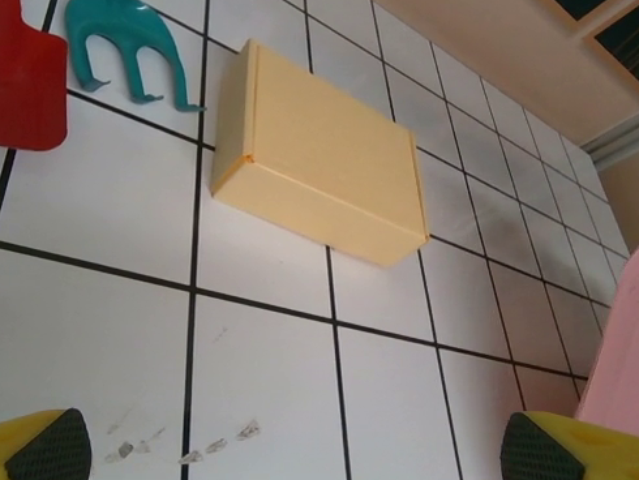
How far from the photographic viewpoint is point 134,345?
0.239 m

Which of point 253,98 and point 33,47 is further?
point 253,98

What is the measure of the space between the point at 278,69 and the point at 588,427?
298 mm

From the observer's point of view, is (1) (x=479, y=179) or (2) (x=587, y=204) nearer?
(1) (x=479, y=179)

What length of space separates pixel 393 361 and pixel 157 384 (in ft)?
0.554

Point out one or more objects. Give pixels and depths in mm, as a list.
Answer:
- closed yellow box (318, 171): 318 mm
- teal rake (128, 42): 311 mm

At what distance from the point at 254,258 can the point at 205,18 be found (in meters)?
0.194

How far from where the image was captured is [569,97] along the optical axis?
804mm

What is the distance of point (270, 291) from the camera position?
30.7 cm

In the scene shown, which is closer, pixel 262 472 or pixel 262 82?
pixel 262 472

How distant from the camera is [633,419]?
1.163 feet

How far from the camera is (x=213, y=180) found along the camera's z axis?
0.309 metres

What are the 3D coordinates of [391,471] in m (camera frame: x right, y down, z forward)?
(0.043, 0.138, 0.307)

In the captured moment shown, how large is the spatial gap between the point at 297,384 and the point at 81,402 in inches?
4.70

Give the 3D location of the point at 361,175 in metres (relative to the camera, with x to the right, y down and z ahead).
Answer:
(0.028, -0.043, 0.345)

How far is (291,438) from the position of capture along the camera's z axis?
10.73 inches

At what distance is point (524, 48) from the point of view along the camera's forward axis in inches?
28.11

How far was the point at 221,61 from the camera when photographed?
1.211 ft
